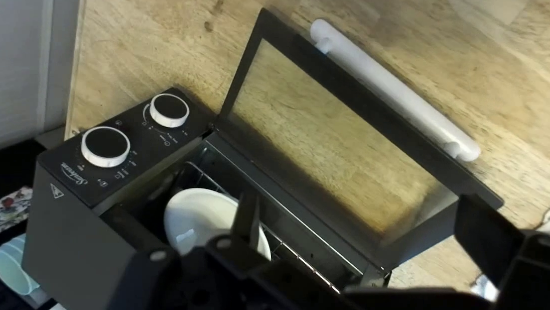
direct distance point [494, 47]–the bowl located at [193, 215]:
34.5 centimetres
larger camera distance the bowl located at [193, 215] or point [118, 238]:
the bowl located at [193, 215]
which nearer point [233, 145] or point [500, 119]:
point [500, 119]
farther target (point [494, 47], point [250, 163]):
point [250, 163]
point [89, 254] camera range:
37.7 centimetres
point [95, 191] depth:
35.5 centimetres
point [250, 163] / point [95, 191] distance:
18.0 centimetres
